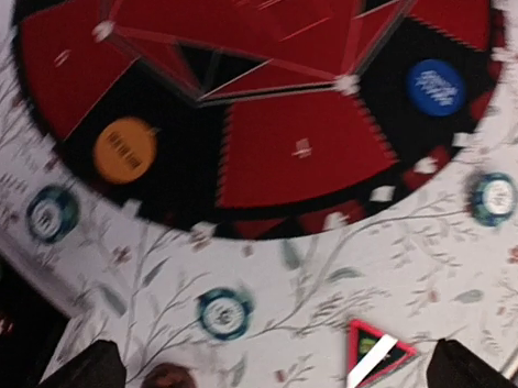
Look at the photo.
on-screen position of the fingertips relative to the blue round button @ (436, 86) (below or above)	below
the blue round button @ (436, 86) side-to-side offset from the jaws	12.8 cm to the right
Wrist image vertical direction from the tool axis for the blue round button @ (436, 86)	up
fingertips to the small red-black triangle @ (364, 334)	18.7 cm
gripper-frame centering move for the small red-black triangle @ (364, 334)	6.5 cm to the right, 13.0 cm down
